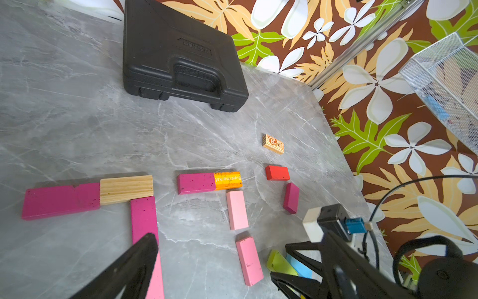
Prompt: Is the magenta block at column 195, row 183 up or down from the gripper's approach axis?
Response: down

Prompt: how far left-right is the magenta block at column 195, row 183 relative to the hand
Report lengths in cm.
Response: left: 6.9 centimetres

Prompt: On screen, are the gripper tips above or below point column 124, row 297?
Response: above

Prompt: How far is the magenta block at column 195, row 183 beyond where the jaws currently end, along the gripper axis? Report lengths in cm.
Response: 15.7 centimetres

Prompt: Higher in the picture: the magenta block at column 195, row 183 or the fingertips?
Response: the magenta block at column 195, row 183

